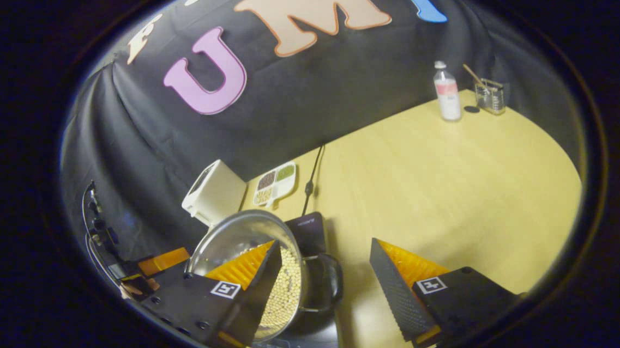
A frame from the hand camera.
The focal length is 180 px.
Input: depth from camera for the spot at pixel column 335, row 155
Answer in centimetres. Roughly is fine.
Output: The spot at pixel column 335, row 155 sits 50 cm from the camera.
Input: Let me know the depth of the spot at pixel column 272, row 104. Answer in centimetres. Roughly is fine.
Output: The camera is separated from the spot at pixel column 272, row 104 by 46 cm.
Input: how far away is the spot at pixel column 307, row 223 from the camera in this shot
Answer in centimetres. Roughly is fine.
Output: The camera is separated from the spot at pixel column 307, row 223 by 30 cm.
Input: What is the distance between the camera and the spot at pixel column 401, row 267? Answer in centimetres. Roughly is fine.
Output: The camera is separated from the spot at pixel column 401, row 267 by 9 cm.
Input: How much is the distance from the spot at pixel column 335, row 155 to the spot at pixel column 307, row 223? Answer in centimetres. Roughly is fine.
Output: The distance separating the spot at pixel column 335, row 155 and the spot at pixel column 307, row 223 is roughly 27 cm.
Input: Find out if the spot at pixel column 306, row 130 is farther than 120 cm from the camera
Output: No
